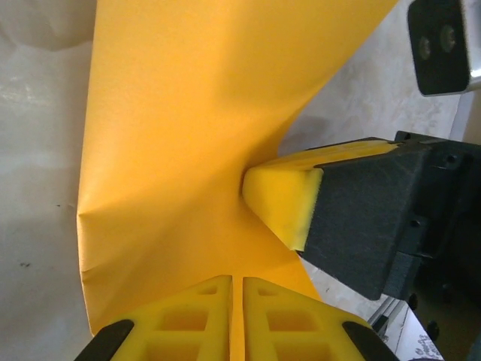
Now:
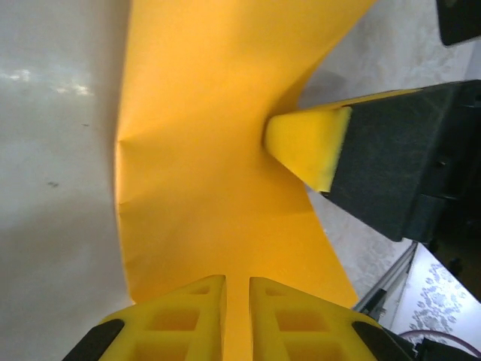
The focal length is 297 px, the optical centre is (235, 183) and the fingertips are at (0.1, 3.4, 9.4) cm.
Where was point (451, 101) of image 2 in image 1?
[421, 165]
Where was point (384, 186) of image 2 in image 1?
[359, 246]
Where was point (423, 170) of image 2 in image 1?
[397, 231]
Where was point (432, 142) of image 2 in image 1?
[405, 204]
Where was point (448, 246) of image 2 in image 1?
[427, 303]
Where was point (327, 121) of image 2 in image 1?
[299, 181]
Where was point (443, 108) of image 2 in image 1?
[414, 172]
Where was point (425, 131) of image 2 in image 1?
[397, 193]
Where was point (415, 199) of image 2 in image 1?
[391, 259]
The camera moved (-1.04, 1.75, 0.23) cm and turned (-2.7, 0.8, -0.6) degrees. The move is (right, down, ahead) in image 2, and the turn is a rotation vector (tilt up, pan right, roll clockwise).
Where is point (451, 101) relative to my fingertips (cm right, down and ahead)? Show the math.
In image 1: (421, 165)
Lens distortion: small
Without the rotation = (421, 165) rotated by (2.7, -0.8, 0.6) degrees = (416, 153)
Shift in y = 153 − 101 = 52 px
Pixels from centre = 153 − 183 = -30 px
Depth = (focal length × move down − pixels from centre × move ahead) / shift = (297 × 1.75 − (-30) × 0.23) / 52 = (519.75 − (-6.9)) / 52 = 526.65 / 52 = 10.1 cm
Right of the camera ≈ 7.5 cm
Down from the camera ≈ -2.8 cm
From the fingertips = (right, down, depth) − fingertips = (7.5, -2.8, 10.1) − (0.1, 3.4, 9.4) = (7.4, -6.2, 0.7) cm
Is that point where the fingertips would close? no
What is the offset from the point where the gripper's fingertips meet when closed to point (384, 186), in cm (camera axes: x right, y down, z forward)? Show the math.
In image 1: (359, 246)
Lens distortion: small
Without the rotation = (359, 246) rotated by (2.7, -0.8, 0.6) degrees = (353, 232)
Shift in y = 232 − 186 = 46 px
Pixels from centre = 232 − 183 = 49 px
Depth = (focal length × move down − pixels from centre × move ahead) / shift = (297 × 1.75 − 49 × 0.23) / 46 = (519.75 − 11.27) / 46 = 508.48 / 46 = 11.1 cm
Right of the camera = (x − centre x) × depth / focal length = (384 − 235) × 11.1 / 297 = 5.6 cm
Down from the camera = (y − centre y) × depth / focal length = (186 − 183) × 11.1 / 297 = 0.1 cm
From the fingertips = (right, down, depth) − fingertips = (5.6, 0.1, 11.1) − (0.1, 3.4, 9.4) = (5.5, -3.3, 1.7) cm
Is that point where the fingertips would close? no
